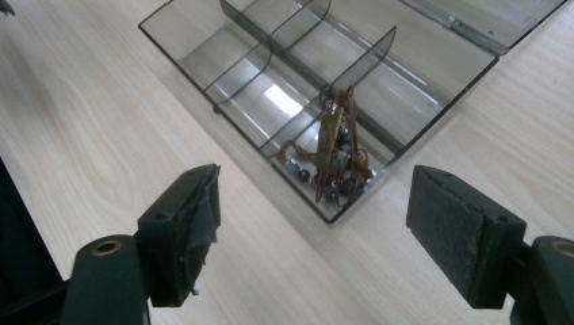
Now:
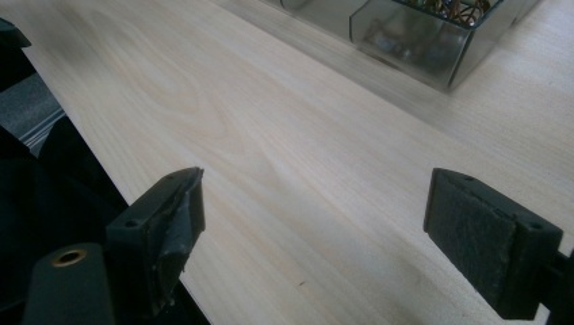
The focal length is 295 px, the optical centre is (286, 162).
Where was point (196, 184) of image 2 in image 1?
on the gripper
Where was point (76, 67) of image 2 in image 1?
[26, 135]
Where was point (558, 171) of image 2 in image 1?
[404, 313]
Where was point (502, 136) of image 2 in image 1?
[372, 273]
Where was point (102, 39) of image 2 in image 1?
[49, 104]
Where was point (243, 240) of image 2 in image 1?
out of view
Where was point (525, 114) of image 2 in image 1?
[395, 253]
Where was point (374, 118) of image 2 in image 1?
[275, 239]
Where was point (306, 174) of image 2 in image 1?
[213, 288]
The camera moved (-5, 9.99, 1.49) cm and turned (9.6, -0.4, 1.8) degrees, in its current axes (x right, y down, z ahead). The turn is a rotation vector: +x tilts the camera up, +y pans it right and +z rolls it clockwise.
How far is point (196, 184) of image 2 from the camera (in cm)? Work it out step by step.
Match in image 1: it moves with the camera, so can't triangulate
Estimated depth: about 9.2 cm
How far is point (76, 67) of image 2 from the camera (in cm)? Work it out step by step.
Match in image 1: (26, 135)
Lens distortion: small
Corrected for the turn = (26, 135) rotated by (-9.6, 0.4, -1.8) degrees = (29, 193)
Parallax in y = 193 - 67 = 126 px
Pixels from centre = 193 - 162 = 31 px
Depth = (focal length * move down - pixels from centre * move ahead) / parallax = (295 * 9.99 - 31 * 1.49) / 126 = (2947.05 - 46.19) / 126 = 2900.86 / 126 = 23.0 cm
